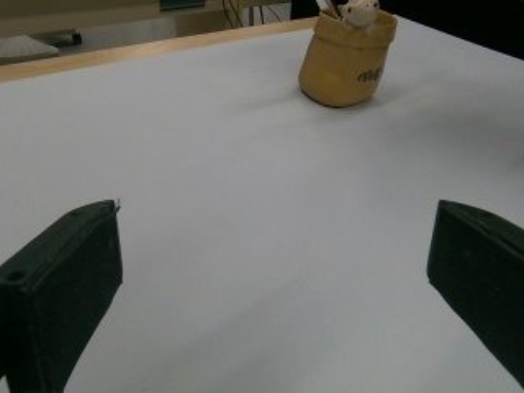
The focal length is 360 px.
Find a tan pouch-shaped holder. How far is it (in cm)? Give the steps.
Position in the image: (343, 67)
Opposite edges: (310, 44), (382, 67)
Apparent size = sqrt((382 - 310)**2 + (67 - 44)**2) = 76 px
Physical size ~ 7.3 cm
Depth = focal length * physical size / apparent size = 360 * 7.3 / 76 = 34.6 cm
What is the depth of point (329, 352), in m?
0.171
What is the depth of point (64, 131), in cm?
29.3
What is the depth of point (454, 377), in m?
0.167
